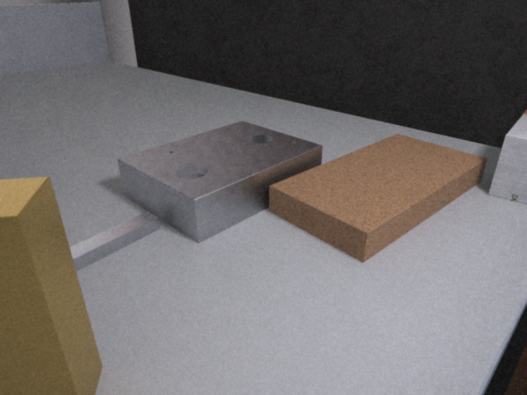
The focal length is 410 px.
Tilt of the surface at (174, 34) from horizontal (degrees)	90 degrees
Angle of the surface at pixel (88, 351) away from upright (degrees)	0 degrees
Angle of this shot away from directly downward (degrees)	62 degrees
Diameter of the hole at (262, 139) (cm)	3.2 cm
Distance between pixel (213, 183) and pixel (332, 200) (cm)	12.2 cm
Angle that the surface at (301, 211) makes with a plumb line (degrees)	0 degrees
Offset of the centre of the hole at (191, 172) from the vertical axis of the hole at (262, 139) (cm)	12.8 cm
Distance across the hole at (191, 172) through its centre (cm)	3.4 cm
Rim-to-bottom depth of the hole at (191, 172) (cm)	0.9 cm
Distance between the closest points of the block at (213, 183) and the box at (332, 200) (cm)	0.8 cm
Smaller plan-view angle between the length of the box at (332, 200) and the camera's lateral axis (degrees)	42 degrees
